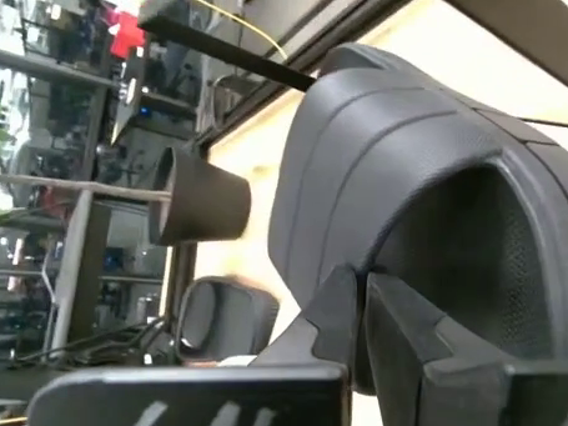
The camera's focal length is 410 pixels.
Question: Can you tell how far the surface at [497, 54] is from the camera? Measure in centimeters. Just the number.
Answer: 22.6

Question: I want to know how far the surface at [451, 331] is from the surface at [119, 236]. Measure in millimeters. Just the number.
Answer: 3855

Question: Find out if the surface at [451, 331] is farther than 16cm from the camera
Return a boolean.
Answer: false

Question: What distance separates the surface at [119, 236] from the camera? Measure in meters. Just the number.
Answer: 3.639

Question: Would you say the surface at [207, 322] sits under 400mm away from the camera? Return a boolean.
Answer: false

